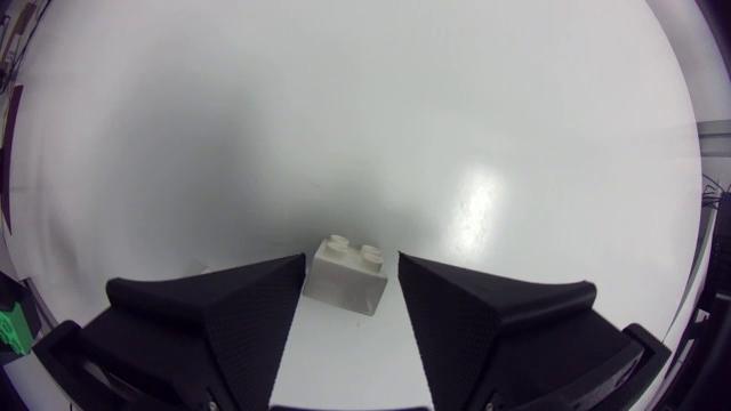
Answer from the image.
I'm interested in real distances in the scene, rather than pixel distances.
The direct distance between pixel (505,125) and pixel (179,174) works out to 7 in.
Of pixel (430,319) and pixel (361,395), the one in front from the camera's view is pixel (430,319).
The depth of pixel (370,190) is 5 in.
